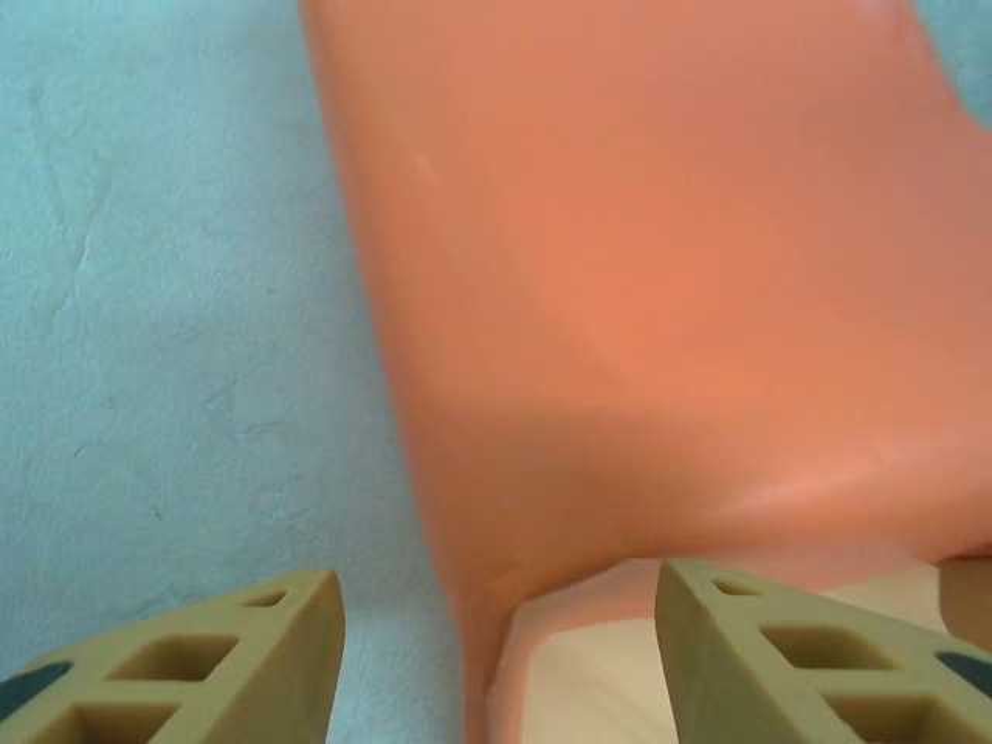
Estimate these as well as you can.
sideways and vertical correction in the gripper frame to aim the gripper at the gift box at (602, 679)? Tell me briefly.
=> Move 2.9 cm to the right and 7.6 cm down.
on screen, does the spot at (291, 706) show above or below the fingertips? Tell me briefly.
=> In the picture, the spot at (291, 706) is below the fingertips.
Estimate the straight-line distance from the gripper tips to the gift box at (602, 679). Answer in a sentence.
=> The gap from the gripper tips to the gift box at (602, 679) is around 9.1 cm.
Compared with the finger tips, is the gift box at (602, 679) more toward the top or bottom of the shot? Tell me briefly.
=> The gift box at (602, 679) is closer to the bottom edge than the finger tips.
